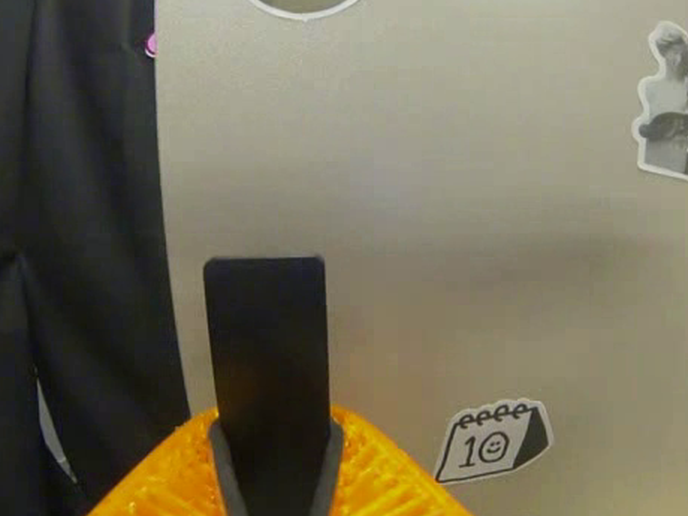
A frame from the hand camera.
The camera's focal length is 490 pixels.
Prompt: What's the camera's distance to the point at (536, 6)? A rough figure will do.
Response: 14 centimetres

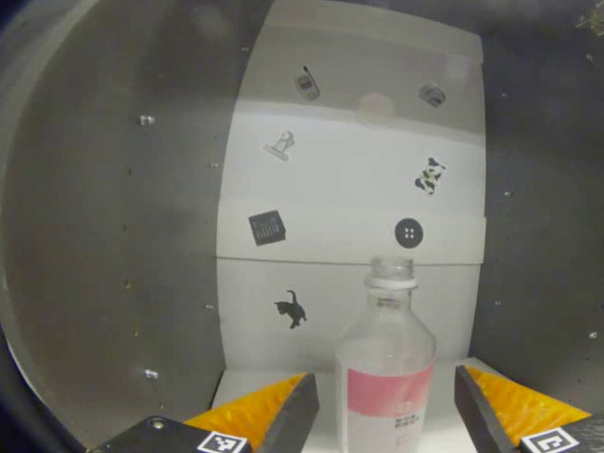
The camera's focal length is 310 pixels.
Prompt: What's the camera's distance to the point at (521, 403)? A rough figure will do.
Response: 8 centimetres

